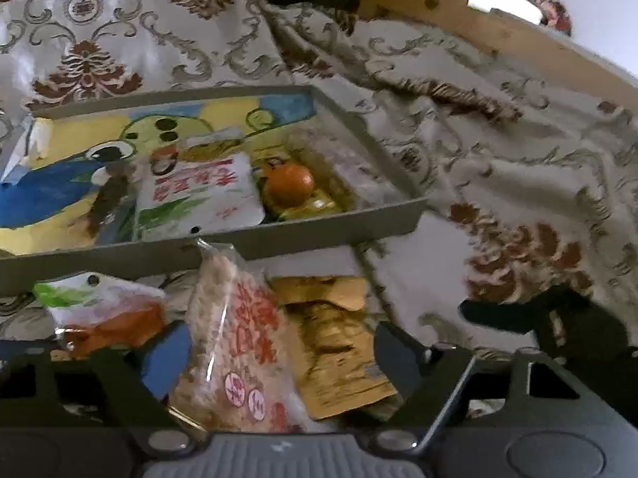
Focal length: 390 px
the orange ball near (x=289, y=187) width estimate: 1.4 inches
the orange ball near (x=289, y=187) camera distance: 11.4 inches
